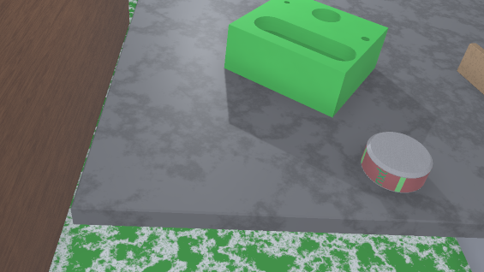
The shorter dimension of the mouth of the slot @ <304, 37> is 5.3 cm.
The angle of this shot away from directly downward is 50°.
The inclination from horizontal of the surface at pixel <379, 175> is 90°.
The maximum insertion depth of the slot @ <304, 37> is 2.5 cm.
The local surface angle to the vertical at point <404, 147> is 90°.
